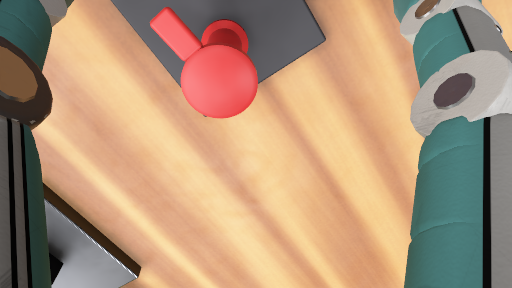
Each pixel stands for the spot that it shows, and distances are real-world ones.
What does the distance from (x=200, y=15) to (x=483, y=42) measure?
0.632 ft

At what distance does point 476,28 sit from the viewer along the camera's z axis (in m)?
0.072

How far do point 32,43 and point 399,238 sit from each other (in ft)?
1.102

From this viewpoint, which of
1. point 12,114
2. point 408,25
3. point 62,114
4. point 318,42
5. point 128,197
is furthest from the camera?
point 128,197

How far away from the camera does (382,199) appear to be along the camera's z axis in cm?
31.6

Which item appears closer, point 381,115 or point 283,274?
point 381,115

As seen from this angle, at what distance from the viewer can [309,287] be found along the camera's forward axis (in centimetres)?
36.5

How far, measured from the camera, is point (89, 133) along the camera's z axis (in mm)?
276

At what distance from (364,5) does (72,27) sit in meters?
0.188

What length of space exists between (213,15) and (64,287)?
27.4 cm

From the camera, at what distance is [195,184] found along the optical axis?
0.989ft

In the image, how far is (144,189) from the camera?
0.302 metres

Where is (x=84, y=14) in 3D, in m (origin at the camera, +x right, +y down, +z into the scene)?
(-0.108, -0.082, 0.236)

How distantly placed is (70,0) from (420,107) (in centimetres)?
9.0

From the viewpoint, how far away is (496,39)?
0.070 meters

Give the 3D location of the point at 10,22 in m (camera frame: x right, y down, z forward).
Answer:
(-0.044, -0.022, 0.067)

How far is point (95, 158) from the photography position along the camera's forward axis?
286mm

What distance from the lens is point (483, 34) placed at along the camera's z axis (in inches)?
2.75

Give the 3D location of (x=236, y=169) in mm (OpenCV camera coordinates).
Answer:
(-15, 20, 296)

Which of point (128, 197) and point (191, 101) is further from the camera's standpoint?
point (128, 197)

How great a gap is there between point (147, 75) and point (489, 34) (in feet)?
0.727

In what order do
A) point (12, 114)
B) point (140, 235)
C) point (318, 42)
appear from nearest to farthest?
point (12, 114) → point (318, 42) → point (140, 235)

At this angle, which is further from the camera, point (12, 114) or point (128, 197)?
point (128, 197)
